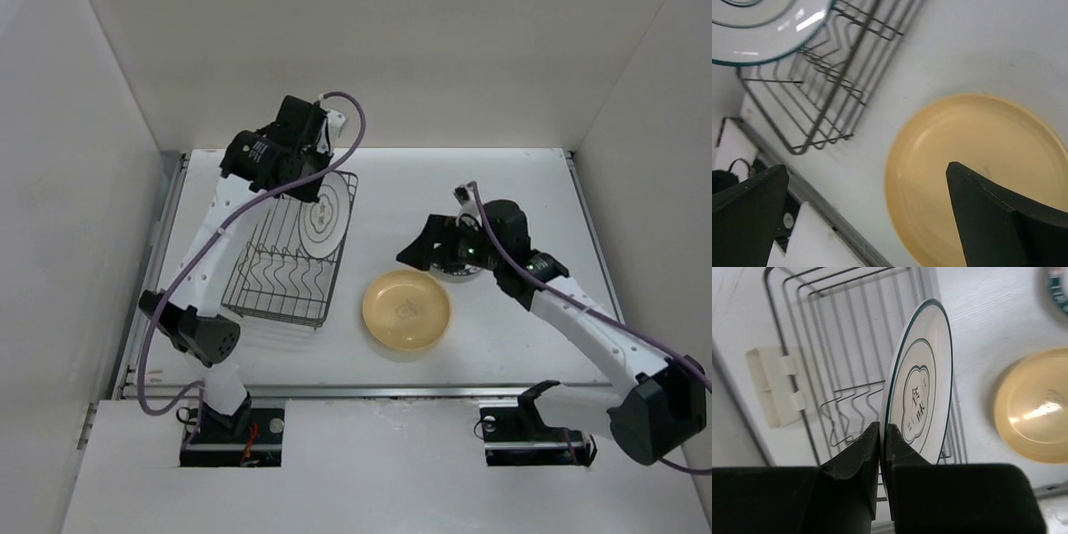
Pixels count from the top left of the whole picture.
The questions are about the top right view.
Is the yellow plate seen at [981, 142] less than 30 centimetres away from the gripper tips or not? Yep
